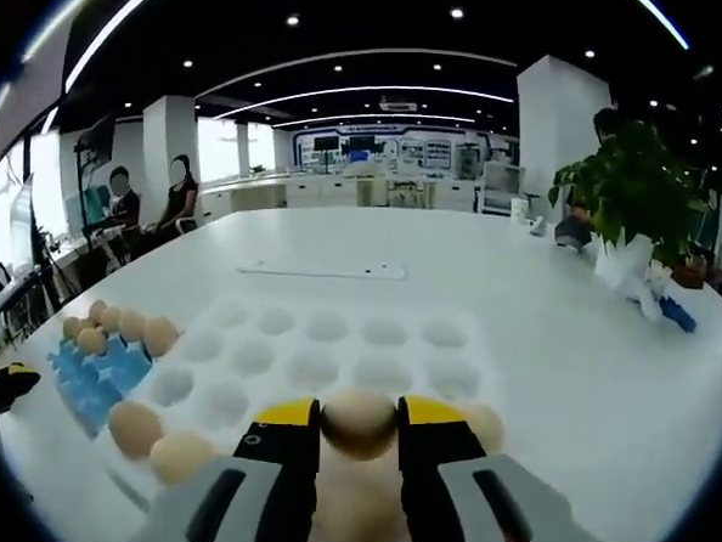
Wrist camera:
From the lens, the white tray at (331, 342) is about 21 cm away.
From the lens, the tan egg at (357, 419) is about 9 cm away.
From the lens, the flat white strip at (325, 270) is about 43 cm away.
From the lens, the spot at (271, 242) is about 59 cm away.
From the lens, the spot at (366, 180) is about 263 cm away.
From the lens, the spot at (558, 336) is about 24 cm away.
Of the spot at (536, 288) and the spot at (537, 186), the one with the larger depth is the spot at (537, 186).
